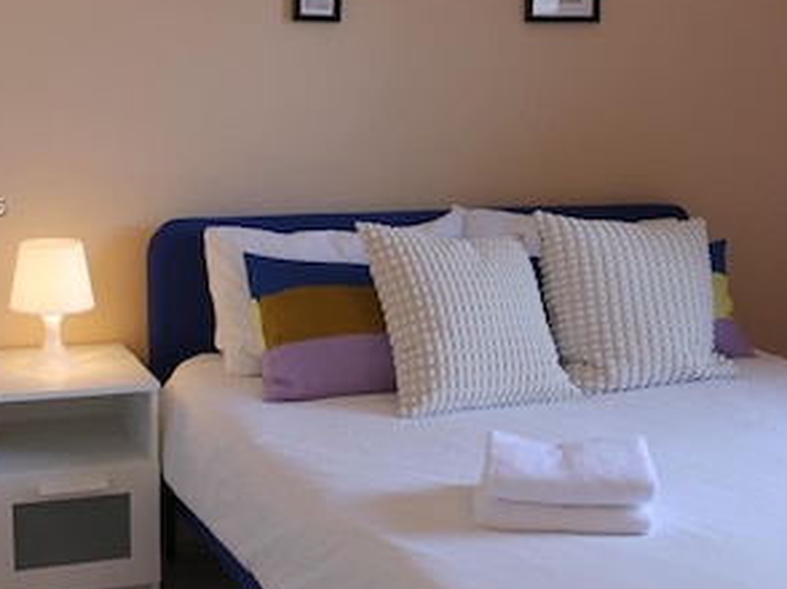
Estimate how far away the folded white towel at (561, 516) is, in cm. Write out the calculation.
Endpoints: (471, 510), (651, 525)
Actual size ≈ 32.0 cm
Apparent size = √((651 − 471)² + (525 − 510)²) = 181 px
Focal length ≈ 1470 px
Depth = focal length × actual size ÷ apparent size = 1470 × 32.0 ÷ 181 = 259.9 cm
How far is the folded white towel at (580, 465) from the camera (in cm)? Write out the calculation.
Endpoints: (483, 467), (656, 473)
Actual size ≈ 30.9 cm
Apparent size = √((656 − 483)² + (473 − 467)²) = 173 px
Depth = focal length × actual size ÷ apparent size = 1470 × 30.9 ÷ 173 = 262.6 cm
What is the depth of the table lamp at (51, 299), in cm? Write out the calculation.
Endpoints: (50, 238), (50, 369)
Actual size ≈ 32.2 cm
Apparent size = 369 − 238 = 131 px
Depth = focal length × actual size ÷ apparent size = 1470 × 32.2 ÷ 131 = 361.3 cm
